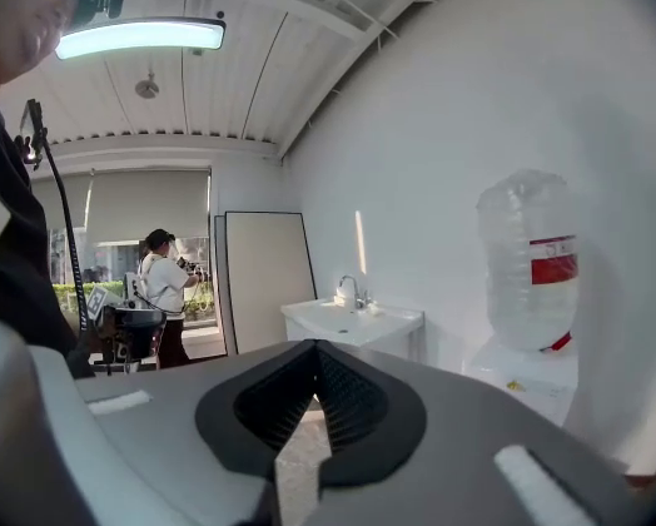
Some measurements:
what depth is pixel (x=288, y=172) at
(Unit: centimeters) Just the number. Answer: 262.7
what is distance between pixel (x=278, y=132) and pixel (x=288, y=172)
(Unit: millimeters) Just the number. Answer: 607
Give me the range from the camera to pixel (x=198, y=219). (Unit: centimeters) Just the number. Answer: 227.4
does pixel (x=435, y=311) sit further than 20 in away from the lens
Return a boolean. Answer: True
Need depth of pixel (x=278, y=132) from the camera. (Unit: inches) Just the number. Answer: 89.5
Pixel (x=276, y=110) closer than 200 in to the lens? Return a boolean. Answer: True
